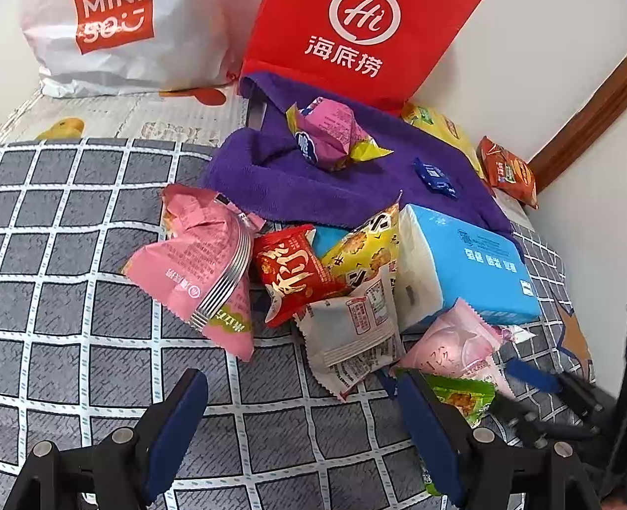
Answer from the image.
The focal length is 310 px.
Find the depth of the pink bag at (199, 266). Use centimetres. Approximately 14.2 cm.
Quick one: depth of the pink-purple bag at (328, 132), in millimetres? 241 mm from the camera.
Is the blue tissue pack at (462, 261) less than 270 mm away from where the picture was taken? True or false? true
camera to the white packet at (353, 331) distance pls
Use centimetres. Close to 17.3 cm.
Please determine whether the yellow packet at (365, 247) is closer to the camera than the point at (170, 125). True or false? true
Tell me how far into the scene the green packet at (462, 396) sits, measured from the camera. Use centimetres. It's roughly 15.1 cm from the lens.
